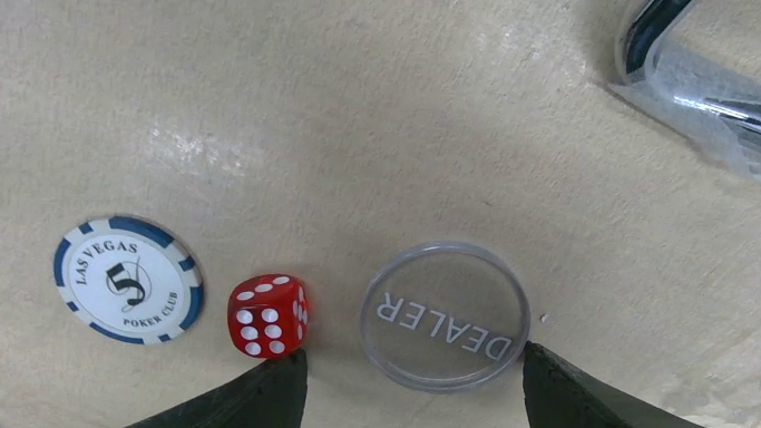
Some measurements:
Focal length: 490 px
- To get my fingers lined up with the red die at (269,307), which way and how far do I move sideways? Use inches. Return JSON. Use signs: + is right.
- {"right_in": -1.4}
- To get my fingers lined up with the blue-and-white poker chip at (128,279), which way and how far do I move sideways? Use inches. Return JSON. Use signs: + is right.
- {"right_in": -3.1}
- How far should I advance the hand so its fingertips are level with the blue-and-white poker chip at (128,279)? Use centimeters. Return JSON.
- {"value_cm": 0.9}
